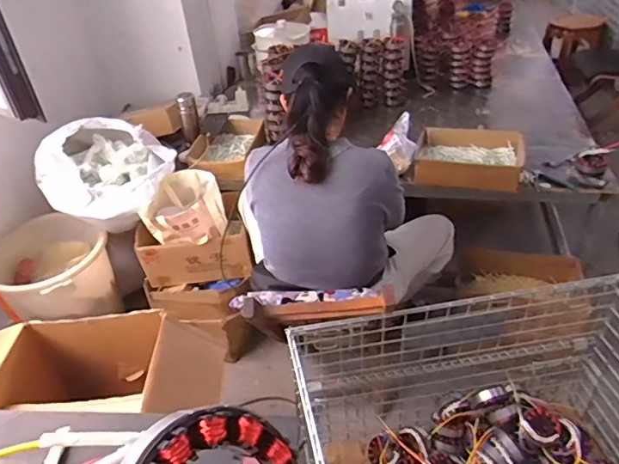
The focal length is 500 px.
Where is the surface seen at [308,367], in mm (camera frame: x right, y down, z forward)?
(-4, 337, 1253)

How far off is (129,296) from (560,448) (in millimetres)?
1509

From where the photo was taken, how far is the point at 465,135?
1.702 m

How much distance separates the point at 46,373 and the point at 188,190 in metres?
0.688

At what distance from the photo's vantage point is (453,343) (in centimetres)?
123.9

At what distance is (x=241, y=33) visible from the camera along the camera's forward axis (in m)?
2.690

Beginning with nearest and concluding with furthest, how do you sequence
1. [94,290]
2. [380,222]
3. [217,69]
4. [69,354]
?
1. [380,222]
2. [69,354]
3. [94,290]
4. [217,69]

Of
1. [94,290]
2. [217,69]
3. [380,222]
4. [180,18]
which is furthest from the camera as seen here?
[217,69]

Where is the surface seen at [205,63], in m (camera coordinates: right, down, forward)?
(-0.485, -0.783, 2.314)

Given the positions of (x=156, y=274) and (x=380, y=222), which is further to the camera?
(x=156, y=274)

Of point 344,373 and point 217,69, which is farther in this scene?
point 217,69

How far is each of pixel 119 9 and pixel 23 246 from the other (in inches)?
42.09

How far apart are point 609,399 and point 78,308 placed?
1.539m

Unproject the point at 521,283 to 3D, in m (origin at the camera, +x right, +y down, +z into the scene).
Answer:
(0.715, 0.176, 1.730)

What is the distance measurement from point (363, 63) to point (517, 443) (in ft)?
4.709

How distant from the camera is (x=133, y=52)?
2190mm

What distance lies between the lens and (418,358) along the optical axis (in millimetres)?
1254

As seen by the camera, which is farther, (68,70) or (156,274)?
(68,70)

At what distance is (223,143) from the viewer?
1.863 metres

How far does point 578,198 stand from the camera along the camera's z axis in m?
1.534

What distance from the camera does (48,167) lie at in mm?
1637

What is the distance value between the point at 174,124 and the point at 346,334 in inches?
45.91

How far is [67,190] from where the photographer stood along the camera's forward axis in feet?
5.340
